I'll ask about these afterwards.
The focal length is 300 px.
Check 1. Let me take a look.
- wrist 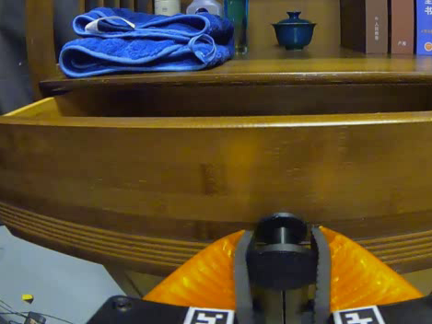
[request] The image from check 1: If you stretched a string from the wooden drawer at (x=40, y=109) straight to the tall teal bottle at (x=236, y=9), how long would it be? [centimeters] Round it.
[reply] ~32 cm.
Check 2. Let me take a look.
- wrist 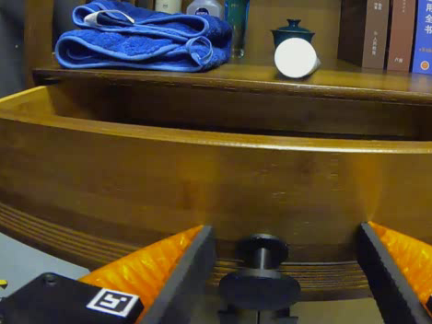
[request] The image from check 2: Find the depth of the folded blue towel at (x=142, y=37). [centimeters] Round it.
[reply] ~27 cm.
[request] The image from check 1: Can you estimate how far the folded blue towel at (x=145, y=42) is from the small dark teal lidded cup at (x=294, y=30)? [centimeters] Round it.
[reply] ~25 cm.
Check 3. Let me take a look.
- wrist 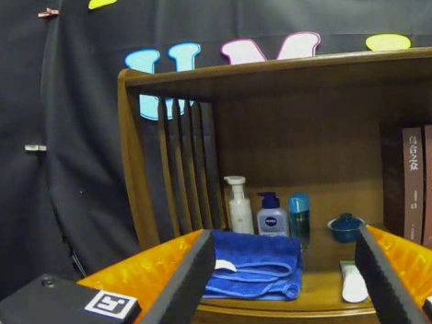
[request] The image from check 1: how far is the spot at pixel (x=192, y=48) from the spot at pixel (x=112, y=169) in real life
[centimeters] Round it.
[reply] ~16 cm.
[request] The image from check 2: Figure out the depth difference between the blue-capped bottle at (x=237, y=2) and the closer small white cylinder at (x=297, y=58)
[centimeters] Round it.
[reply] ~15 cm.
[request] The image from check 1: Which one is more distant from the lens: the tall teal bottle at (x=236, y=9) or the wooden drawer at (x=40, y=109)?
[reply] The tall teal bottle.
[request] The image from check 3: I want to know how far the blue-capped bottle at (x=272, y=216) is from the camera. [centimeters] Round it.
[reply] ~59 cm.
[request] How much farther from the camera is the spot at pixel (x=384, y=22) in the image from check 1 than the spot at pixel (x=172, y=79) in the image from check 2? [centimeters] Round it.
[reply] 7 cm.
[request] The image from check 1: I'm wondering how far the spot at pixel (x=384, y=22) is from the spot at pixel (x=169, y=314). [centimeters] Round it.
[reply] ~44 cm.
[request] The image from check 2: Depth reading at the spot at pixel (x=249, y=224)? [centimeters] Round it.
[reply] ~15 cm.
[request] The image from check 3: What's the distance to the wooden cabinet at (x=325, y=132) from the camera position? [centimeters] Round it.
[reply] ~64 cm.
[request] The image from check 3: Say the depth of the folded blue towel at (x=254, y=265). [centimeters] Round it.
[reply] ~44 cm.
